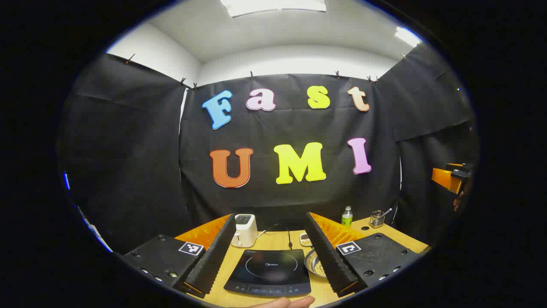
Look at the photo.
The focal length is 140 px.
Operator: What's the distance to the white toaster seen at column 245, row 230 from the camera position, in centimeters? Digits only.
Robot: 53.6
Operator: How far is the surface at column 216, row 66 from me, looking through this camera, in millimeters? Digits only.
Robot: 1549
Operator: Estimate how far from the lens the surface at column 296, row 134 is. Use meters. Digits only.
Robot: 0.935
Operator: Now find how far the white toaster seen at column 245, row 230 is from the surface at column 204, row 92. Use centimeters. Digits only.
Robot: 122.9
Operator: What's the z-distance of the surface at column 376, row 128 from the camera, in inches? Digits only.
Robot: 32.6
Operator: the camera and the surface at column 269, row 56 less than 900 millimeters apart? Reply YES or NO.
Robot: NO
